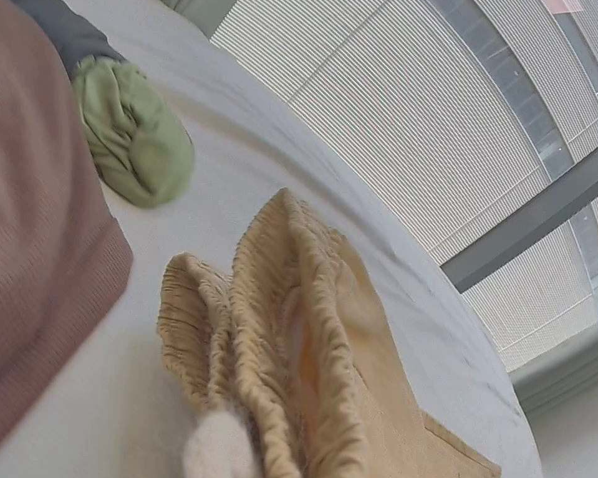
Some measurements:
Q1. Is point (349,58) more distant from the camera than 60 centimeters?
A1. Yep

